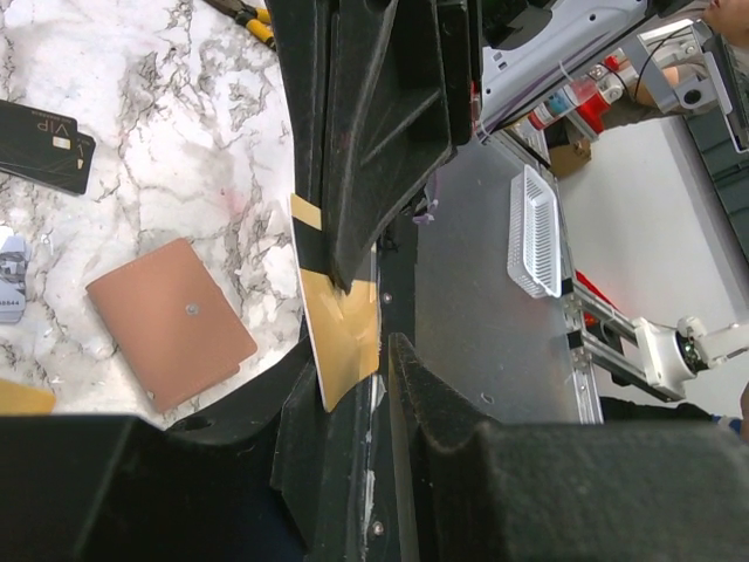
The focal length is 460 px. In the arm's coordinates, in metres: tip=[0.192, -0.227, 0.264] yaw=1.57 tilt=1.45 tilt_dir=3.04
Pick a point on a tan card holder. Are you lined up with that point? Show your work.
Tan card holder: at (178, 333)
Where the gripper would land if lowered straight down: (358, 344)
Gap right in the picture ≈ -0.003 m
Gap up in the picture ≈ 0.080 m
Picture right, in the arm's axes = (cos(yaw), sin(yaw)) = (cos(1.57), sin(1.57)) = (0.001, 1.000)
Picture up, in the arm's axes = (-sin(yaw), cos(yaw)) = (-1.000, 0.001)
Move = gap right * picture right + gap up * picture up = -0.003 * (0.001, 1.000) + 0.080 * (-1.000, 0.001) = (-0.080, -0.003) m
Goal = tip + move = (0.192, -0.227) + (-0.080, -0.003) = (0.112, -0.230) m
Distance to move = sqrt((-0.080)^2 + (-0.003)^2) = 0.080 m
Lined up (within 0.02 m)? 0.080 >= 0.02, so no
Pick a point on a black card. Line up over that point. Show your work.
Black card: at (38, 139)
Where the gripper would land if lowered straight down: (358, 344)
Gap right in the picture ≈ -0.129 m
Gap up in the picture ≈ 0.209 m
Picture right, in the arm's axes = (cos(yaw), sin(yaw)) = (cos(1.57), sin(1.57)) = (0.001, 1.000)
Picture up, in the arm's axes = (-sin(yaw), cos(yaw)) = (-1.000, 0.001)
Move = gap right * picture right + gap up * picture up = -0.129 * (0.001, 1.000) + 0.209 * (-1.000, 0.001) = (-0.209, -0.129) m
Goal = tip + move = (0.192, -0.227) + (-0.209, -0.129) = (-0.017, -0.356) m
Distance to move = sqrt((-0.209)^2 + (-0.129)^2) = 0.246 m
Lined up before moving (within 0.02 m)? 0.246 >= 0.02, so no
